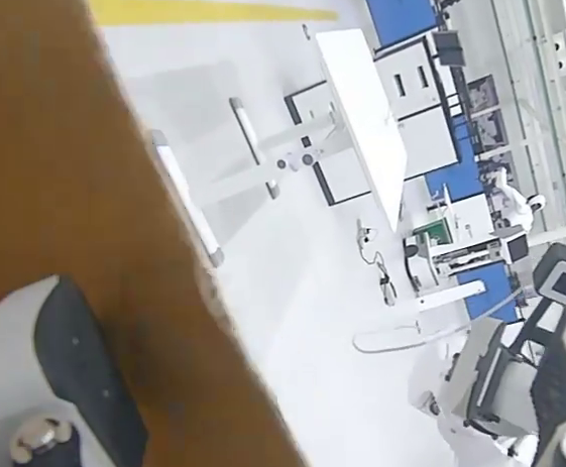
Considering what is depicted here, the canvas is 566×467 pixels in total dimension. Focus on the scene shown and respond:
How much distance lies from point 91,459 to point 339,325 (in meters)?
2.662

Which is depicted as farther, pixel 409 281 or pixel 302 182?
pixel 409 281

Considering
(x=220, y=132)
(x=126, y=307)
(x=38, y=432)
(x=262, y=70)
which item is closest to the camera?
(x=38, y=432)

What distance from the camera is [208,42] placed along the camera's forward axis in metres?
2.246

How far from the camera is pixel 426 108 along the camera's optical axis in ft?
8.853

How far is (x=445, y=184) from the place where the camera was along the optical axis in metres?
5.635

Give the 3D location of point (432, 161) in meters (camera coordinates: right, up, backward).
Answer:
(0.870, 0.417, -2.818)

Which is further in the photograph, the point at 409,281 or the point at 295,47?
the point at 409,281

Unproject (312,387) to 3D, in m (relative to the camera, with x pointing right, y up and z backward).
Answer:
(0.133, -0.699, -2.130)

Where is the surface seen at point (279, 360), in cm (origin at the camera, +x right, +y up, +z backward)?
(-1.1, -52.5, -196.3)

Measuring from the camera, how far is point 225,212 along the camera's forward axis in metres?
1.931

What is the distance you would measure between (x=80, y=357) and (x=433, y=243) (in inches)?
209.60

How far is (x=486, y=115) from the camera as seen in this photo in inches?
259.94

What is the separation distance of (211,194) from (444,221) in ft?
13.204

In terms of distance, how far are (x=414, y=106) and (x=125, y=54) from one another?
162.8 cm

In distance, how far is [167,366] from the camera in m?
0.129

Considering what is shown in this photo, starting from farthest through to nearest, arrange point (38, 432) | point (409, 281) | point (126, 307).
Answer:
point (409, 281) → point (126, 307) → point (38, 432)

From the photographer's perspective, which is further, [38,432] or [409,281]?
[409,281]

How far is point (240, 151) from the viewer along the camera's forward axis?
2183 mm

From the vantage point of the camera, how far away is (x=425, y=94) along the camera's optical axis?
8.785 feet

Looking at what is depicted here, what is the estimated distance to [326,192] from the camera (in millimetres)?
3173

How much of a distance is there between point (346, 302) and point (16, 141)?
285.7cm

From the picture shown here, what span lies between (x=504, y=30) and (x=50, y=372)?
7288mm
